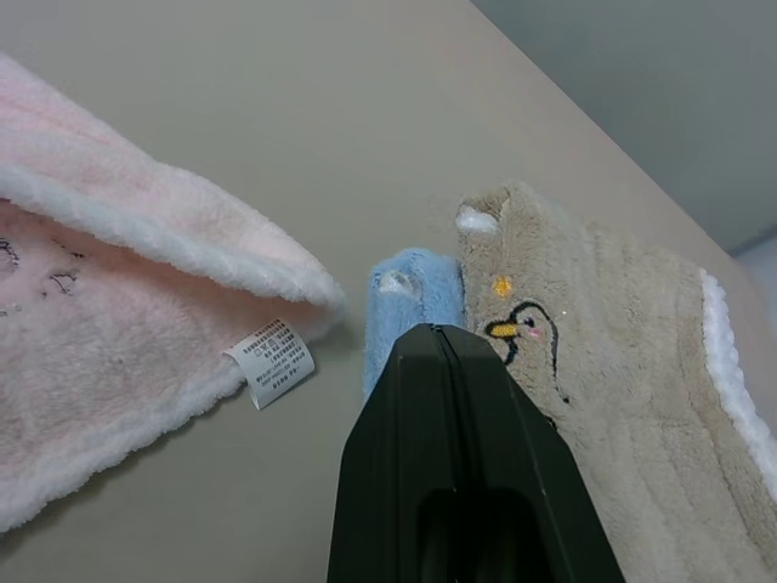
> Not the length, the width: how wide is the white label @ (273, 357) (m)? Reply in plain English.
The white label @ (273, 357) is approximately 0.021 metres in width.
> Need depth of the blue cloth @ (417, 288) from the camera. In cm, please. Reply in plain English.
Relative to the camera, the blue cloth @ (417, 288) sits at a depth of 14.7 centimetres.
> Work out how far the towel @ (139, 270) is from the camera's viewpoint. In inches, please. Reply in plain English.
The estimated depth of the towel @ (139, 270) from the camera is 5.4 inches.
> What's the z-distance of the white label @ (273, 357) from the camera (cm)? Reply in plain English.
The distance between the lens and the white label @ (273, 357) is 15.0 centimetres.
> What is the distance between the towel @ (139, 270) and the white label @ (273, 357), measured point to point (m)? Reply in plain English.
A straight line from the towel @ (139, 270) to the white label @ (273, 357) would be 0.047 metres long.
